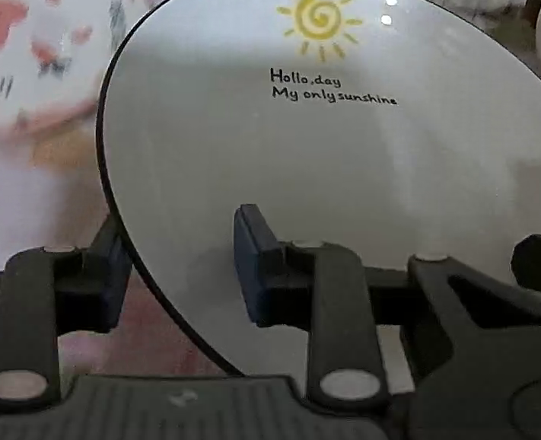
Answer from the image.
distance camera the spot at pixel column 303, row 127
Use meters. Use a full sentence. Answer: From the viewpoint of this photo, the spot at pixel column 303, row 127 is 0.214 meters away.
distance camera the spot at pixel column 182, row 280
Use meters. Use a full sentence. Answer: From the viewpoint of this photo, the spot at pixel column 182, row 280 is 0.140 meters away.
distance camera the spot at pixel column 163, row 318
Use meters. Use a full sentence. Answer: From the viewpoint of this photo, the spot at pixel column 163, row 318 is 0.219 meters away.
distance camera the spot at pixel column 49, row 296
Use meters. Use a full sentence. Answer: From the viewpoint of this photo, the spot at pixel column 49, row 296 is 0.084 meters away.
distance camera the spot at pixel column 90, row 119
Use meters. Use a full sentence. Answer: From the viewpoint of this photo, the spot at pixel column 90, row 119 is 0.272 meters away.
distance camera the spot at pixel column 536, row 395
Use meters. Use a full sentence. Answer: From the viewpoint of this photo, the spot at pixel column 536, row 395 is 0.064 meters away.
